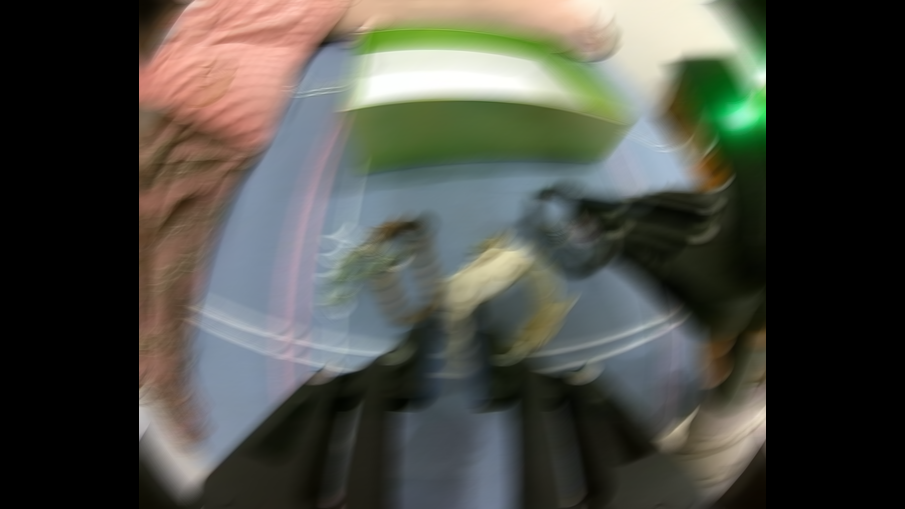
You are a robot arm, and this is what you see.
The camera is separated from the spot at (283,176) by 7 in.
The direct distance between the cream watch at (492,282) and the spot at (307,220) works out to 6 in.
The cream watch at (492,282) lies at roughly 4 in from the camera.
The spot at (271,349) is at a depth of 5 in.
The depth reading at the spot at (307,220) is 7 in.
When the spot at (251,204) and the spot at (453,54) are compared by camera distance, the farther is the spot at (453,54).
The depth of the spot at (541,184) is 8 in.
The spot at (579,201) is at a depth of 6 in.
